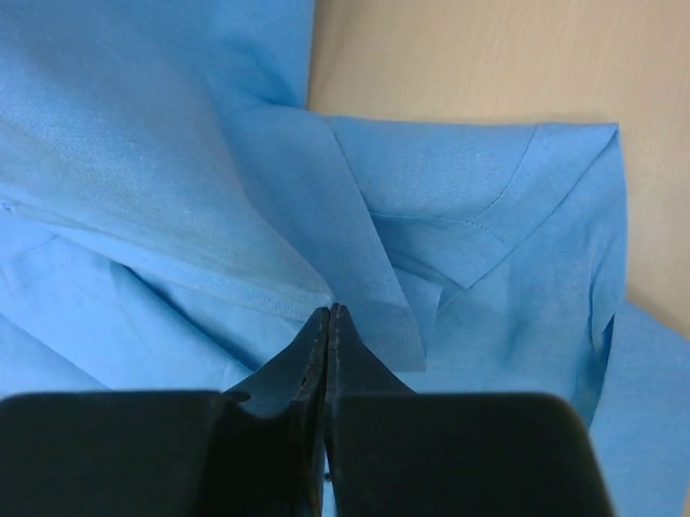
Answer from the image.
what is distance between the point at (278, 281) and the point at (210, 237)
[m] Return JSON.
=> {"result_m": 0.032}
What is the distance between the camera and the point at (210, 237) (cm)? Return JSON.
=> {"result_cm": 16.7}
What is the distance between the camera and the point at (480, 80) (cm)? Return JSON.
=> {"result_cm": 18.3}
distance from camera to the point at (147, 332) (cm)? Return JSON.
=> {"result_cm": 24.3}
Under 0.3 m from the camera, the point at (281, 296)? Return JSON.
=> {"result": true}
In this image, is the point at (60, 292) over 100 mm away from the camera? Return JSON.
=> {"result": true}
